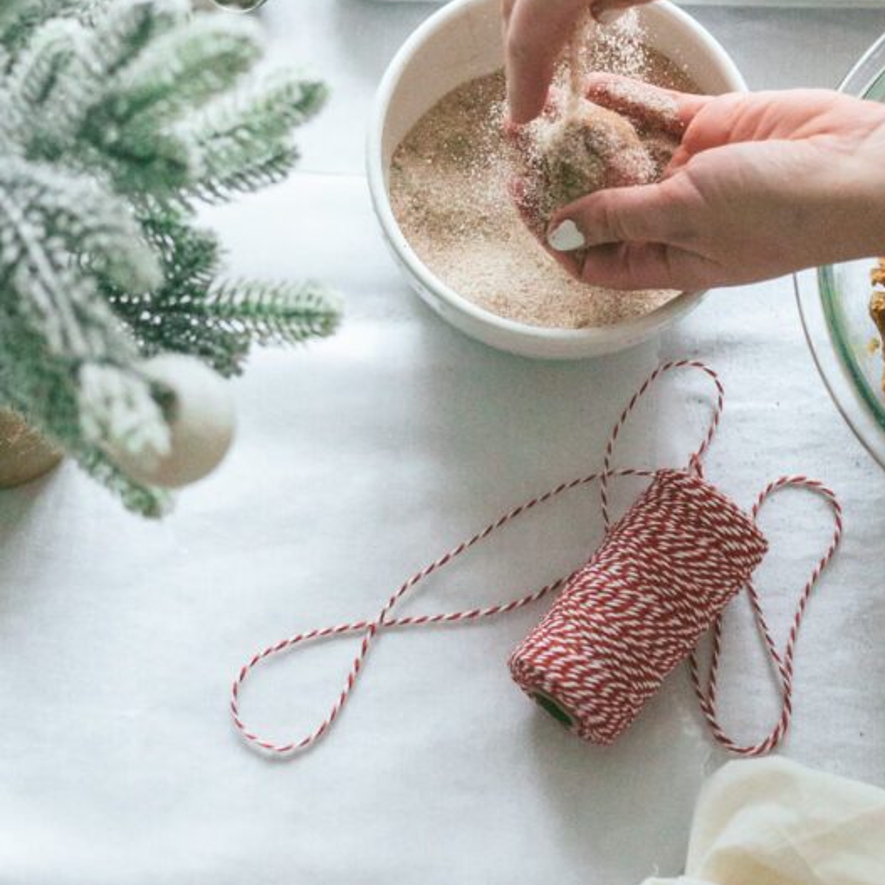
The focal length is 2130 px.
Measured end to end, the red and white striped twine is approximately 244 millimetres.
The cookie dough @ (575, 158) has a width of 40 millimetres.
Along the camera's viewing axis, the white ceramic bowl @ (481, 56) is 866 millimetres out.
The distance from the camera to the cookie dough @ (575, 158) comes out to 818 millimetres.
